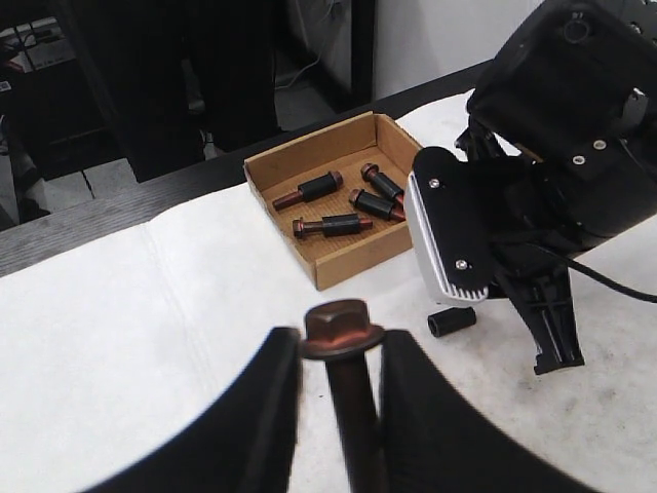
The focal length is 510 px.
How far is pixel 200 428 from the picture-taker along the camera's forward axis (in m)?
0.075

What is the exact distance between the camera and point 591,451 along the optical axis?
332 mm

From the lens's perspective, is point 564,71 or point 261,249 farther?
point 261,249

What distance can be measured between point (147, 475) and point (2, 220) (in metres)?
1.465

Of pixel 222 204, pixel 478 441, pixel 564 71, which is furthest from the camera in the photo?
pixel 222 204

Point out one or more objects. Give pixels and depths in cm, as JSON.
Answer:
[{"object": "copper bolt", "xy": [341, 327], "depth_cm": 11.4}, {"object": "cardboard box", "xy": [331, 268], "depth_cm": 41.4}, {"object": "loose black sleeve", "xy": [452, 323], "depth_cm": 38.8}]

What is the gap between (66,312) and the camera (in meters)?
0.428

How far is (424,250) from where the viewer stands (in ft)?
0.803

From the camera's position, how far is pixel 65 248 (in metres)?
0.481

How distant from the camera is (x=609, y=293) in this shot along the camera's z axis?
0.415 metres

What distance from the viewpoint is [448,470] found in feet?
0.213

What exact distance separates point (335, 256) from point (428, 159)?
165 mm

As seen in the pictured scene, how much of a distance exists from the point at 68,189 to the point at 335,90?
955mm

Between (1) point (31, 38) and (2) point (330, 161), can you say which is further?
(1) point (31, 38)

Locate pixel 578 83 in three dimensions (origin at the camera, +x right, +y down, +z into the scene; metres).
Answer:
(0.101, -0.057, 0.207)

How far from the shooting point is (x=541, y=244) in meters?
0.263

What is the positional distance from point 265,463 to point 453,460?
25 mm

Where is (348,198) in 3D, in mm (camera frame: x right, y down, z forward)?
(19, -26, 505)
